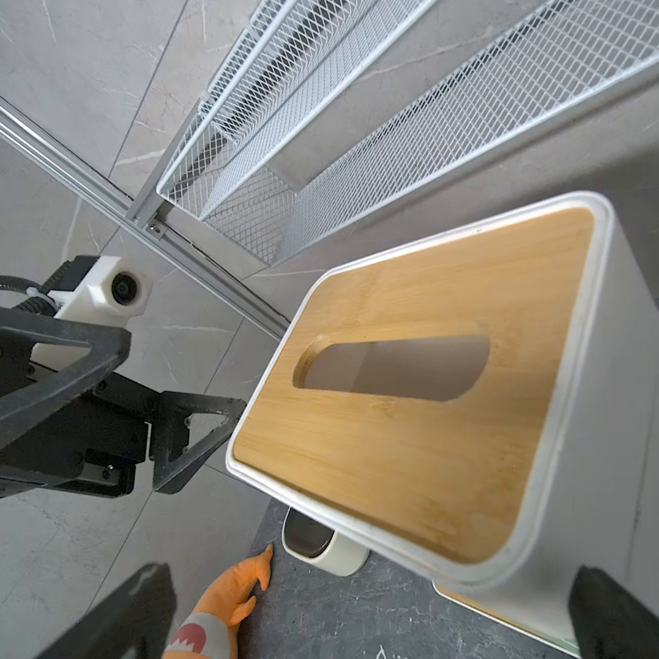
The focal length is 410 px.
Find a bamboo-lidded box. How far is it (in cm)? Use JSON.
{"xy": [470, 417], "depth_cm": 12.3}
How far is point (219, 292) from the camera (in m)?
0.775
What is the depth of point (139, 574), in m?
0.087
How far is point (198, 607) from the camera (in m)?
0.600
